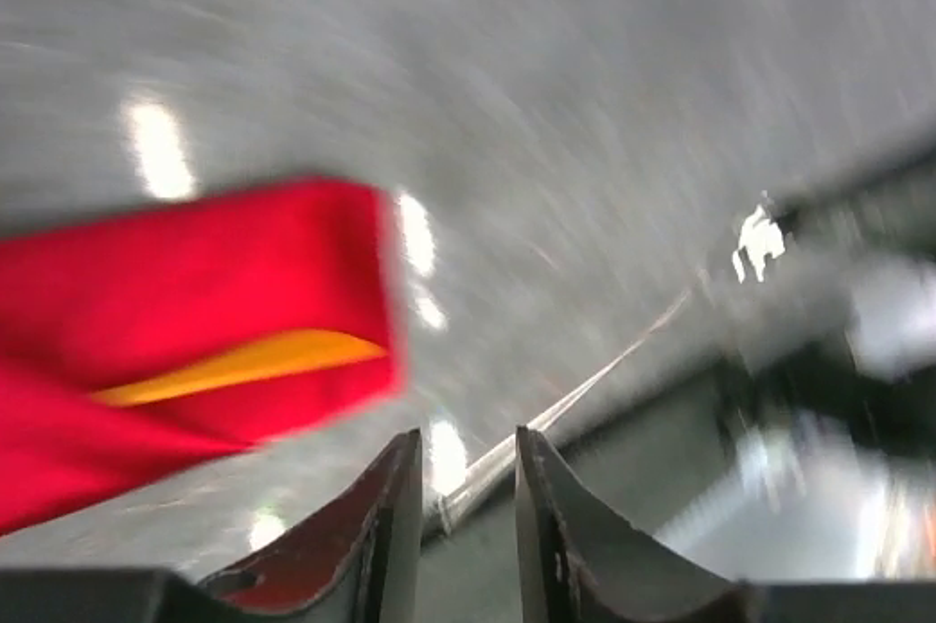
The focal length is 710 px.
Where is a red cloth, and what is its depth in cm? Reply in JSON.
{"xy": [8, 329], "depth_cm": 18.8}
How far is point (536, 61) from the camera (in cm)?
30.5
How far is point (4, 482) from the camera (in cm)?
19.3
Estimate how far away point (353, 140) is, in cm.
25.9
